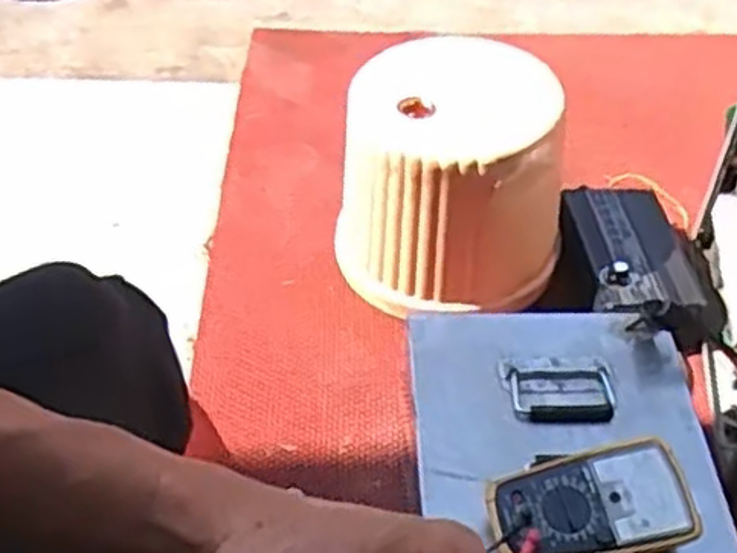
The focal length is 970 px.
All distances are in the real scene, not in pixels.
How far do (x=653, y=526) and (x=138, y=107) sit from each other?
105.8 cm

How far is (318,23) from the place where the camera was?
5.853 ft

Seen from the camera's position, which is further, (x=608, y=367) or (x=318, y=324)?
(x=318, y=324)

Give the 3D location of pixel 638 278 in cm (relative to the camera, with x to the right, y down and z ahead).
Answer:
(32.1, 0.3, 115.8)

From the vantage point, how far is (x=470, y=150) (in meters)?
1.07

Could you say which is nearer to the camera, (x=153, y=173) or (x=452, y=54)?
(x=452, y=54)

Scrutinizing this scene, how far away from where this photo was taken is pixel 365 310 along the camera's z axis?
3.986ft

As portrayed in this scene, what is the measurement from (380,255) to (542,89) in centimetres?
26.7

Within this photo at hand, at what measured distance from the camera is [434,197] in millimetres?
1073

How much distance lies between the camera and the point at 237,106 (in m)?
1.51

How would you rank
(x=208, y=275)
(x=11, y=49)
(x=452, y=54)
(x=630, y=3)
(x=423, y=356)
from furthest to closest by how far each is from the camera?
1. (x=630, y=3)
2. (x=11, y=49)
3. (x=208, y=275)
4. (x=452, y=54)
5. (x=423, y=356)

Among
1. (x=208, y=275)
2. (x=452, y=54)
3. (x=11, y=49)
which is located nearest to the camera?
(x=452, y=54)

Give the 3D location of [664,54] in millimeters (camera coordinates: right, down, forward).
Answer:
(484, -363, 1591)

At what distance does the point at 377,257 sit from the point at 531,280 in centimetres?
19.1

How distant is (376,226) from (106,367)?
60.2 cm

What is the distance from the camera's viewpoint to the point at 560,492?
794 mm

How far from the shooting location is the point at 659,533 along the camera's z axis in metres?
0.78

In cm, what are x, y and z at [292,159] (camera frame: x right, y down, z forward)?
(-11.2, -17.1, 142.2)

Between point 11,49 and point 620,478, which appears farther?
point 11,49

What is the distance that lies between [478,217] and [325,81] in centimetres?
57.3

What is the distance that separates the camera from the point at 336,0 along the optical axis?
1.85 m

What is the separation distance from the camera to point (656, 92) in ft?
5.02

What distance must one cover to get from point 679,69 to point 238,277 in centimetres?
79.3
